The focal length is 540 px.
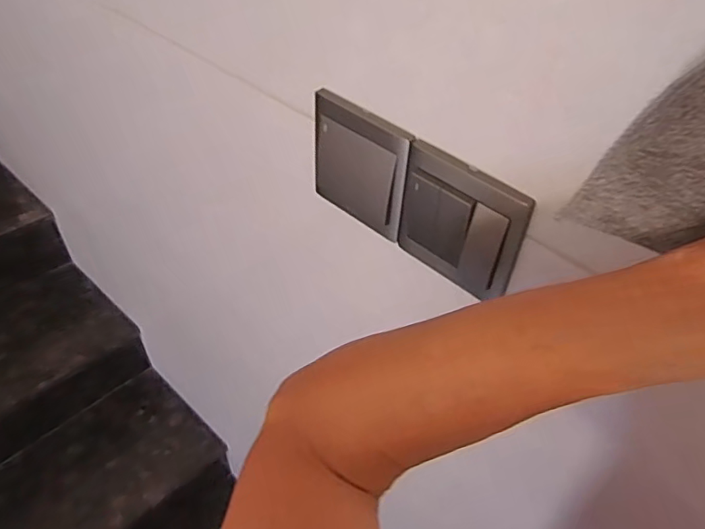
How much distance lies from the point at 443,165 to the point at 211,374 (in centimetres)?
101.5

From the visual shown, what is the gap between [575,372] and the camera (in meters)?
0.199

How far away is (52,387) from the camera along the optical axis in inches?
39.33

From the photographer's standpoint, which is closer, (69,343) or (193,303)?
(69,343)

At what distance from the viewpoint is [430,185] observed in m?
0.324

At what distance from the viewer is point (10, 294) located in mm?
1160

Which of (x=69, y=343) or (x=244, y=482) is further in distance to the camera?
(x=69, y=343)

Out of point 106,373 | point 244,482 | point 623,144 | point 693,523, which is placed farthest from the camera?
point 106,373

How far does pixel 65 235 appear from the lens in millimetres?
1232

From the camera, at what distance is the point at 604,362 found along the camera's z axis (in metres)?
0.193

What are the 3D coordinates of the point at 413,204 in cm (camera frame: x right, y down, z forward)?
(4.0, -3.9, 35.1)

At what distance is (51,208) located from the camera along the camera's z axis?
1212 mm

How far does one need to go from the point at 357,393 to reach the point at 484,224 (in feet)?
0.457

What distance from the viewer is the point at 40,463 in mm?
1107

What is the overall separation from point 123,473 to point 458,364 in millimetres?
1116

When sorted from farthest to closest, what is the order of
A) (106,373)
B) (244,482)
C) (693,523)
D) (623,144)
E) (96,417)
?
(96,417) > (106,373) > (693,523) > (244,482) > (623,144)

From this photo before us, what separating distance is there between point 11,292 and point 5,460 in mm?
333

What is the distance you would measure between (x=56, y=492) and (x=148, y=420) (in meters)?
0.206

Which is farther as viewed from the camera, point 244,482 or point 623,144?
point 244,482

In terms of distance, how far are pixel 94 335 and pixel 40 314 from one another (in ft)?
0.551

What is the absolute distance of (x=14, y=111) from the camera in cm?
119.5

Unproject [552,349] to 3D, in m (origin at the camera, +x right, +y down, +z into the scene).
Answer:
(0.077, 0.032, 0.201)

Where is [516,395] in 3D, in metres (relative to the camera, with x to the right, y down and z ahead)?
(0.065, 0.052, 0.209)
